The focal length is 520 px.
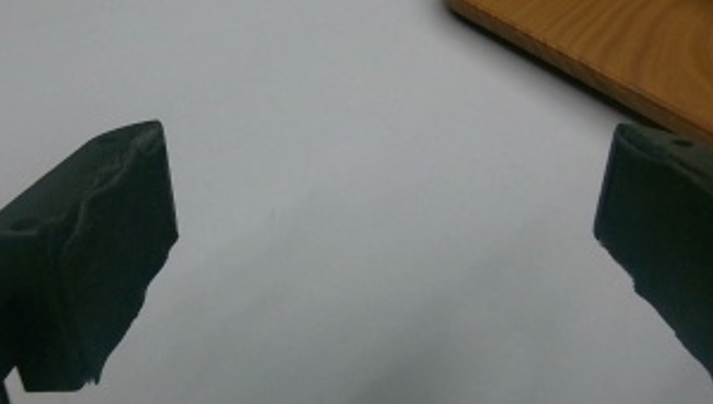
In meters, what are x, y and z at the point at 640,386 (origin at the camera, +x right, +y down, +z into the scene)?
(0.068, 0.044, 0.127)

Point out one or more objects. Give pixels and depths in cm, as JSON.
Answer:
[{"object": "tray", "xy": [607, 17], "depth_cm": 21.0}]

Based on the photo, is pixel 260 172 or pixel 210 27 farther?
pixel 210 27

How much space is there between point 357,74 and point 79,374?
6.45 inches

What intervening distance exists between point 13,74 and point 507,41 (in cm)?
22.7

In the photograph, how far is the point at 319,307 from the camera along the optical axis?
5.83 inches

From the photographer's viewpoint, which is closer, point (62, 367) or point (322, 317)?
point (62, 367)

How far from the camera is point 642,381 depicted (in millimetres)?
128

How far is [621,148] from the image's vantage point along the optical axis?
0.09 meters

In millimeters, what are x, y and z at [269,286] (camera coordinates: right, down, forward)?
(-26, 25, 154)

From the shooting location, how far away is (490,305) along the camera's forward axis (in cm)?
14.4

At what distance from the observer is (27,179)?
192 millimetres

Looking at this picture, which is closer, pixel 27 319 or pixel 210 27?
pixel 27 319

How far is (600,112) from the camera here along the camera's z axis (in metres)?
0.18

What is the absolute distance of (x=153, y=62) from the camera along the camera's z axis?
0.757ft

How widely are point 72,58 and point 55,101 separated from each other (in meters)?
0.03

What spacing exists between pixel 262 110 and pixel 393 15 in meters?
0.08

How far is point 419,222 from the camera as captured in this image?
0.16 m
